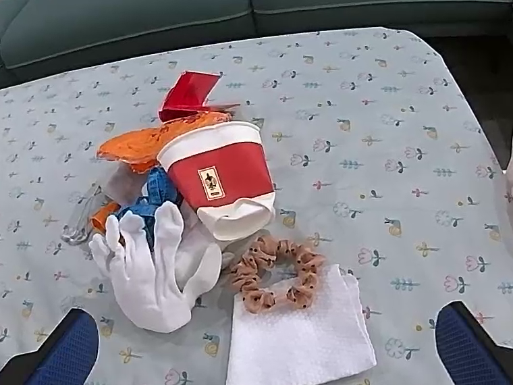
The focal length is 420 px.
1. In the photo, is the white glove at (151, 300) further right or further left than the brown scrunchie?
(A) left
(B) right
A
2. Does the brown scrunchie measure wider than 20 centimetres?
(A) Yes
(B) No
B
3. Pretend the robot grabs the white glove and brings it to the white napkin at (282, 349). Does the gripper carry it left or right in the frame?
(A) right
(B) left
A
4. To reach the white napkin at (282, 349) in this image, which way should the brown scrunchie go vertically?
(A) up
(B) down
B
